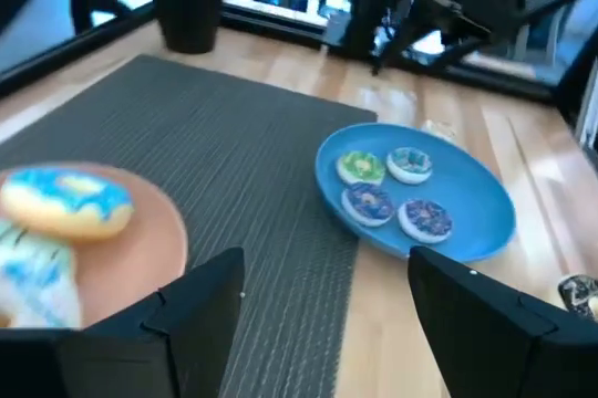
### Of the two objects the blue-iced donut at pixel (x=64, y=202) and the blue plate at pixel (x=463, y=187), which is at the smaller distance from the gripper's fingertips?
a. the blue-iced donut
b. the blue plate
a

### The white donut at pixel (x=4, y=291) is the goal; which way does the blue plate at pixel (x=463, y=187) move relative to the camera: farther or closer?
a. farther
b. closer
b

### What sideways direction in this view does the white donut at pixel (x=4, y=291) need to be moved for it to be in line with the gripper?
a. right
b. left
a

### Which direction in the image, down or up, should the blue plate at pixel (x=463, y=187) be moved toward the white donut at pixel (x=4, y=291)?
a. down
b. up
a

